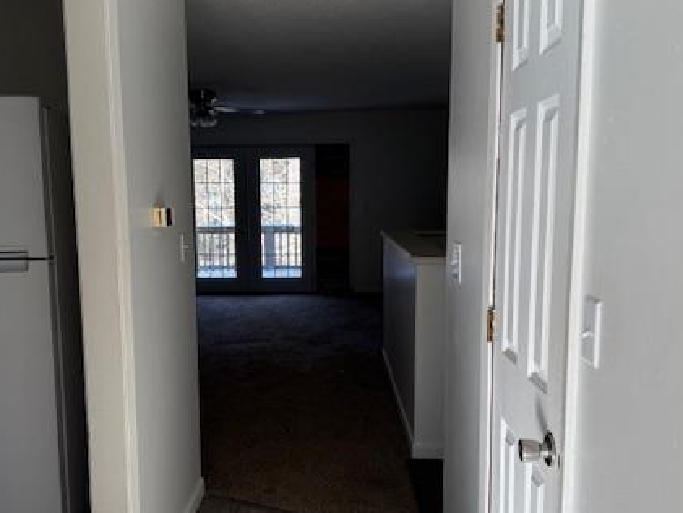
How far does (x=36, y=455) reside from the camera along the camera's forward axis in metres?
2.32

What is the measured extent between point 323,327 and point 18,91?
5.05 meters

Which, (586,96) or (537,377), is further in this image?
(537,377)

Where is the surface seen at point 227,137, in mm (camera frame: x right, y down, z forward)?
(-1587, -1649, 9548)

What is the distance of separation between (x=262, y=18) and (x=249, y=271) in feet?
19.3

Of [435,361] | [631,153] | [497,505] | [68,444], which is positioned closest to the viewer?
[631,153]

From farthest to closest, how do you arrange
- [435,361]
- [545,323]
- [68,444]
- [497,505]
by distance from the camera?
[435,361] > [68,444] > [497,505] > [545,323]

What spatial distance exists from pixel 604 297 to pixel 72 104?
1540 millimetres

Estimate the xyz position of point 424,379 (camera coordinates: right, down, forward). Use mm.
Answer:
(453, 676, 3741)

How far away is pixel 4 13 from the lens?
8.91 feet

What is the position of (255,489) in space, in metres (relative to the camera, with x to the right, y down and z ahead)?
(-0.43, 1.16, 3.31)

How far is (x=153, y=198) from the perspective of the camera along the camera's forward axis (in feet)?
8.00

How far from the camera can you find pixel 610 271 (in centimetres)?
113

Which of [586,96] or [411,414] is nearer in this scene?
[586,96]

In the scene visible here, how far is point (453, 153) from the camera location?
8.56ft

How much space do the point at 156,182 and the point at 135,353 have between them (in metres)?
0.68

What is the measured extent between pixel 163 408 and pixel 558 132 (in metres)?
1.77

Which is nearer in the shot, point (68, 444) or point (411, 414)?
point (68, 444)

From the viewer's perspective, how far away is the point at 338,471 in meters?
3.54

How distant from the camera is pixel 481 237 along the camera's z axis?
6.71 feet

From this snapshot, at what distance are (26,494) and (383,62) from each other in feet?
14.6

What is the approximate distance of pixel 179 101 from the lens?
2969 mm

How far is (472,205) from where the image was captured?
220cm
